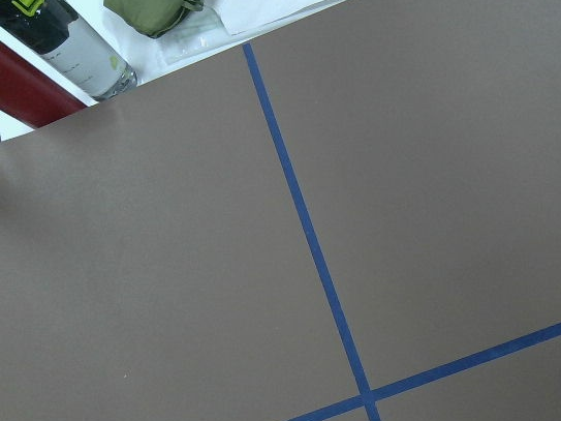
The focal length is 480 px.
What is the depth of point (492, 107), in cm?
47.7
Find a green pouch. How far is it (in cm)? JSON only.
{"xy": [156, 2], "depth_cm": 63.6}
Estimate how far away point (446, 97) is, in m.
0.49
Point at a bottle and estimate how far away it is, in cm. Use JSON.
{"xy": [63, 41], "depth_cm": 54.7}
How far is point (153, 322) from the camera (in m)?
0.48
